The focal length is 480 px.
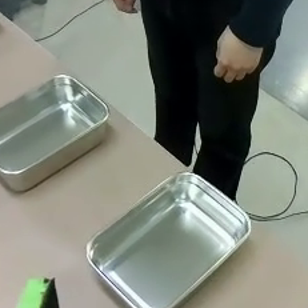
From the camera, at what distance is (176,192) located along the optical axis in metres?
0.64

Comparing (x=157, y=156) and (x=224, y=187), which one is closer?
(x=157, y=156)

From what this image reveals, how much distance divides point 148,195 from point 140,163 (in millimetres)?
105

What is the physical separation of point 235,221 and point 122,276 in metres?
0.16

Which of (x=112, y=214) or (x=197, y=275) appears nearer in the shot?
(x=197, y=275)

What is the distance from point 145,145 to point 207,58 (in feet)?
1.45

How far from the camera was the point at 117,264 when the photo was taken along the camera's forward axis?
23.45 inches

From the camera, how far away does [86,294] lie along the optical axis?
569mm

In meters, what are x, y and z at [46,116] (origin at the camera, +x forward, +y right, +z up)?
(0.745, -0.170, 0.058)

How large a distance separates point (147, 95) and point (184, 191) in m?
1.49

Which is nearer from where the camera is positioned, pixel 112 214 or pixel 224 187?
pixel 112 214

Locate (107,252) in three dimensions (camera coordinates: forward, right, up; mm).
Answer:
(592, -58, -123)

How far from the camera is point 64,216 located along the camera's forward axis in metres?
0.64

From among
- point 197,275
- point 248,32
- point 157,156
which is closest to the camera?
point 197,275

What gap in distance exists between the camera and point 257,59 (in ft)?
3.11

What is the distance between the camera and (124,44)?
2.32 m

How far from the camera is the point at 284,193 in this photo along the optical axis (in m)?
1.73

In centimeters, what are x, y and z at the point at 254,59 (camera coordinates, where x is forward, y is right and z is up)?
(94.1, 20.0, 19.0)

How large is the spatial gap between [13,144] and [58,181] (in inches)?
3.95

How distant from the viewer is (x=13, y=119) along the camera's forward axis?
714 mm

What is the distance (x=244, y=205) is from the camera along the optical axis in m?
1.70

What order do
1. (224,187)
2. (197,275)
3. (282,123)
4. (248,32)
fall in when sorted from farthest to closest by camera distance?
(282,123) > (224,187) > (248,32) > (197,275)

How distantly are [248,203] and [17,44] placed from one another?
3.587ft
